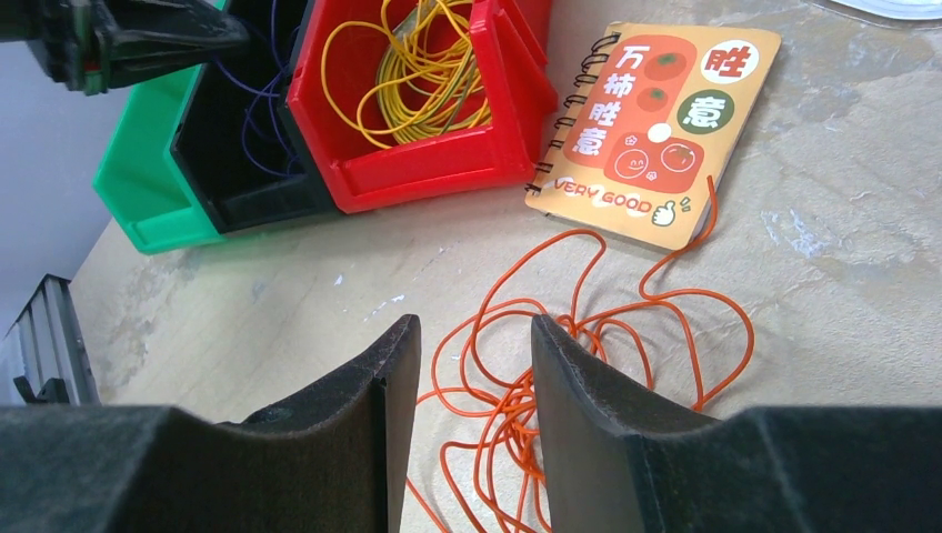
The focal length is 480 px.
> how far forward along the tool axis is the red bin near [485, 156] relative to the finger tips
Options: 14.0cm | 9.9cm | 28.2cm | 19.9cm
9.9cm
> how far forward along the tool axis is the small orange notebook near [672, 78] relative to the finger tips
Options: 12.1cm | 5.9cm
12.1cm
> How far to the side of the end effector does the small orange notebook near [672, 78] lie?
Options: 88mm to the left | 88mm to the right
88mm to the right
